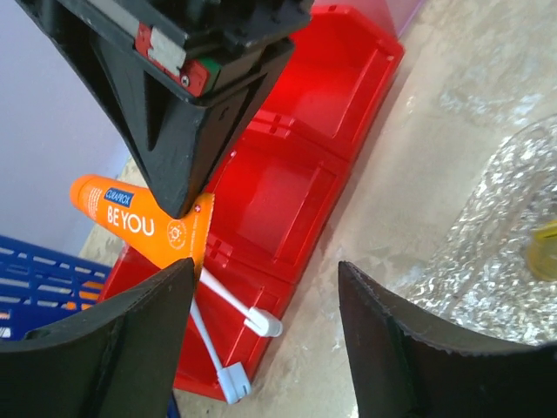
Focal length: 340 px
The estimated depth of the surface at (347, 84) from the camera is 36 cm.
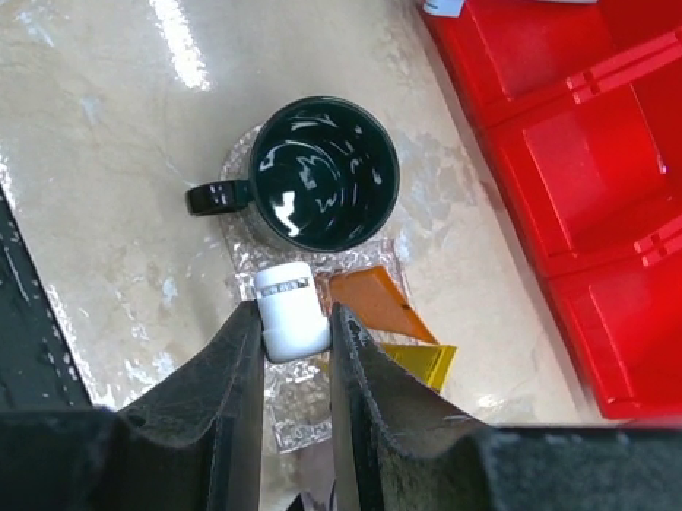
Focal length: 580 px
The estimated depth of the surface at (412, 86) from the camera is 44 cm.
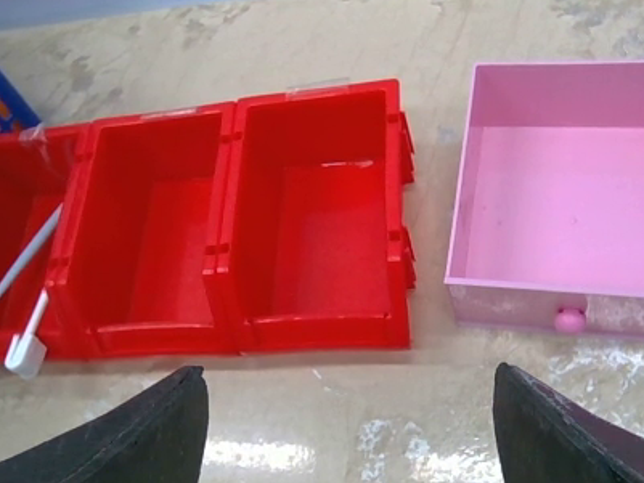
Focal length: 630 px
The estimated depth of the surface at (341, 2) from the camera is 61 cm.
